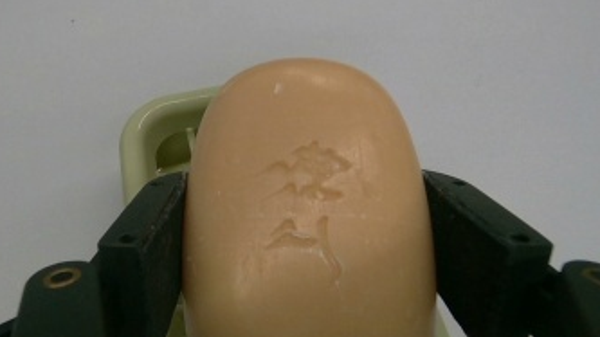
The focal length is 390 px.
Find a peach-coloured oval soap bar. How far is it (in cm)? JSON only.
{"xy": [310, 287], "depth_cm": 7.0}
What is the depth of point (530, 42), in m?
0.207
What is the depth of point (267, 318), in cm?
7.0
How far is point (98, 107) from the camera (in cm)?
18.4
